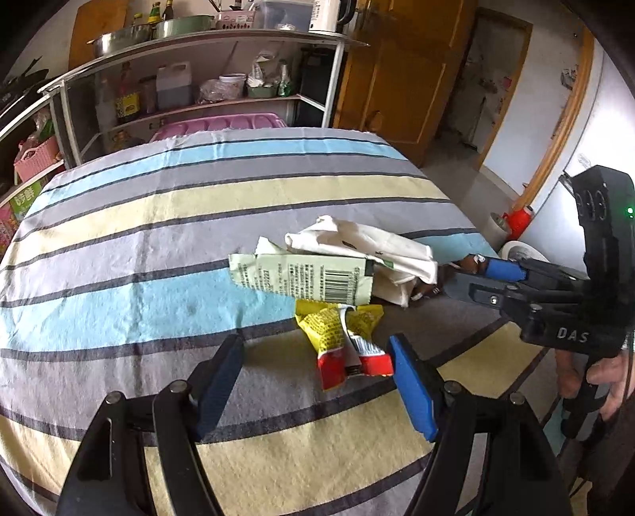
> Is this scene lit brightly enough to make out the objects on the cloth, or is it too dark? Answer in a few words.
Bright enough to see clearly
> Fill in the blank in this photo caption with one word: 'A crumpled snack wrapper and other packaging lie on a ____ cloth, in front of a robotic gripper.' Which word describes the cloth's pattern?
Striped
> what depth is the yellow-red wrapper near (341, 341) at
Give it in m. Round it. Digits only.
0.11
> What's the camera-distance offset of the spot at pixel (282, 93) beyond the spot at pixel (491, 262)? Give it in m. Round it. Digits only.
0.76
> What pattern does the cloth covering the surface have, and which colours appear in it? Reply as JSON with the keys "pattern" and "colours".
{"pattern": "stripes", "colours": ["grey", "light blue", "pale yellow", "dark grey"]}
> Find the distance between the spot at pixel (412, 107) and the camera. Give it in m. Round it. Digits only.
1.07
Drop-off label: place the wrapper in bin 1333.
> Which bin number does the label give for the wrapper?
The label says the wrapper goes in bin 1333.
